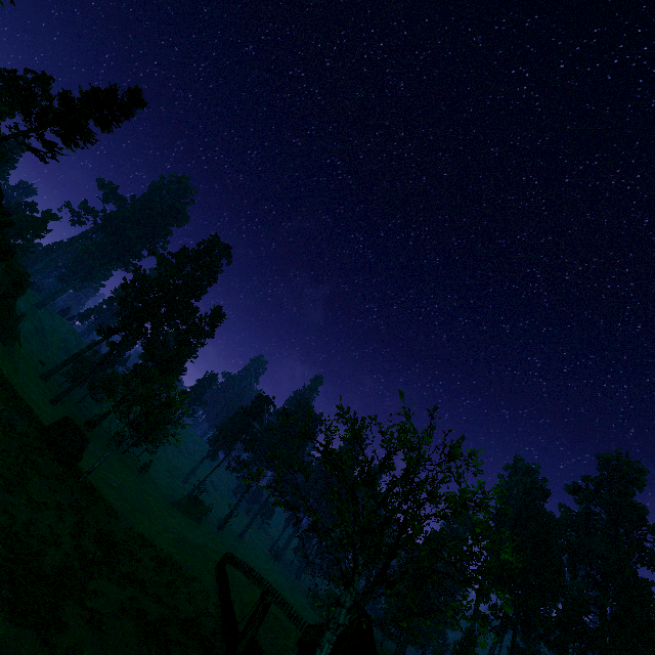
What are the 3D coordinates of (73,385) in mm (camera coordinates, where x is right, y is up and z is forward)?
(-37930, -8624, 48844)

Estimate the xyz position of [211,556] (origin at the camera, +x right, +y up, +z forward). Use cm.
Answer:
(-1390, -2737, 3919)

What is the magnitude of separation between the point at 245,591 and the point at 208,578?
33.9 feet

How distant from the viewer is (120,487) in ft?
135

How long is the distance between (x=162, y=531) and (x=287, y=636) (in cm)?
2129

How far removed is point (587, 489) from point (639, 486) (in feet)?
32.9

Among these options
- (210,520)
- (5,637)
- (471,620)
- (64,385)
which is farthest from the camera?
(210,520)

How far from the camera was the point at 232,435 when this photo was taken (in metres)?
79.4

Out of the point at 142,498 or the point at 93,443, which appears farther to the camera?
the point at 93,443

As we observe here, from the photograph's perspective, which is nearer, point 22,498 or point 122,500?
point 22,498

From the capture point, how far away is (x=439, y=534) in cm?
1220

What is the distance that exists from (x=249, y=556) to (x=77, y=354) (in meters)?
53.4

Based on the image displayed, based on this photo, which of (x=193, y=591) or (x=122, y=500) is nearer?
(x=193, y=591)

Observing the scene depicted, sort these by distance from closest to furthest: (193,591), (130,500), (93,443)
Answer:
(193,591), (130,500), (93,443)

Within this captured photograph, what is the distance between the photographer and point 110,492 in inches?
1411

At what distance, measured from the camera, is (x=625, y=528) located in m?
69.0

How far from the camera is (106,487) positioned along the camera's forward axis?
36406 millimetres

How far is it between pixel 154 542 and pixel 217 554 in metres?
13.2

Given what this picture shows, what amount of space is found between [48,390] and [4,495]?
150ft

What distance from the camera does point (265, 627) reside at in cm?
4000

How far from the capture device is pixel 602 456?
78.8 m

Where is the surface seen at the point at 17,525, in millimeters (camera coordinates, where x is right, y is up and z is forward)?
(-15118, -9670, 15992)

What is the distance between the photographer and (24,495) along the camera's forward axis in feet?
60.5
